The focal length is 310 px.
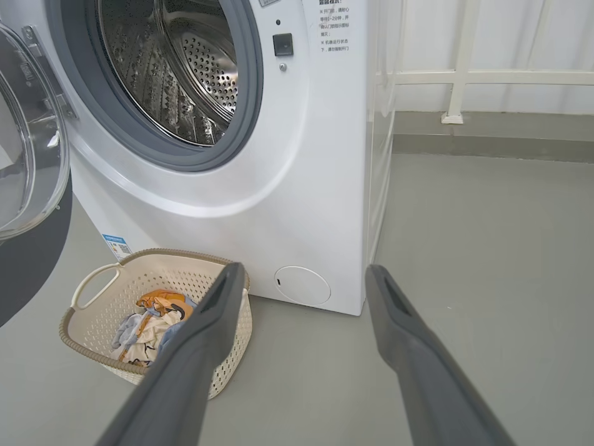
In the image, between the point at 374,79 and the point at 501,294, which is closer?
the point at 374,79

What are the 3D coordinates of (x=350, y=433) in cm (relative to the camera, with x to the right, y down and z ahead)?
(7.5, 29.6, 43.9)

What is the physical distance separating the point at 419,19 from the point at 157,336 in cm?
117.0

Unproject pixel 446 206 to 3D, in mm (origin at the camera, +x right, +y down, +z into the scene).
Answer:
(402, -44, 844)

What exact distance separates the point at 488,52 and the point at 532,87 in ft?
0.71

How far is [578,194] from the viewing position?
82.0 cm

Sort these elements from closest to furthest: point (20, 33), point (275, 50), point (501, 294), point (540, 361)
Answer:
point (275, 50)
point (20, 33)
point (540, 361)
point (501, 294)

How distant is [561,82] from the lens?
36.23 inches

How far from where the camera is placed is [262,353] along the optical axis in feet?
1.82

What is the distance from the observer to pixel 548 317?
54.4 centimetres

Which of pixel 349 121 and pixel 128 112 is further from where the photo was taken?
pixel 128 112

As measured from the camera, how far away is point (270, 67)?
13.99 inches

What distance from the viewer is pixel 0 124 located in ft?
1.35

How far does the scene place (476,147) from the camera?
3.424 feet

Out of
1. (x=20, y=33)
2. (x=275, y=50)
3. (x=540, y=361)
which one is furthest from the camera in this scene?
(x=540, y=361)

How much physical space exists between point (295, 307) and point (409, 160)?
71.5cm

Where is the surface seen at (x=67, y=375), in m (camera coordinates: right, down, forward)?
(-0.423, 0.280, 0.562)

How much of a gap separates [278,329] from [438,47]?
1.03 m

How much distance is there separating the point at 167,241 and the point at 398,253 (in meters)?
0.50

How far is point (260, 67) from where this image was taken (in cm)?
36.0

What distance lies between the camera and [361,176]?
38.5 centimetres

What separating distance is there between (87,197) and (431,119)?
3.628 feet

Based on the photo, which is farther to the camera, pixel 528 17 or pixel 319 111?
pixel 528 17
